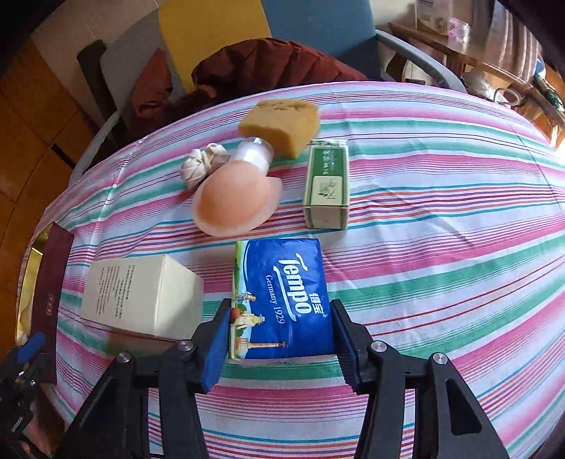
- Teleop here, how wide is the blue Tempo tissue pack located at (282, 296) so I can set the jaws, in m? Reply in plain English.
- I'd say 0.048 m.
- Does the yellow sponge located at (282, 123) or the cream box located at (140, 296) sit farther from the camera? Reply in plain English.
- The yellow sponge is further away.
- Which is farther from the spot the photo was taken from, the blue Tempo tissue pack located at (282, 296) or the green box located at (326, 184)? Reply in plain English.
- The green box sits farther back.
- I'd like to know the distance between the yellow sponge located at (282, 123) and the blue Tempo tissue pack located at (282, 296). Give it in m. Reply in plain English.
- 0.150 m
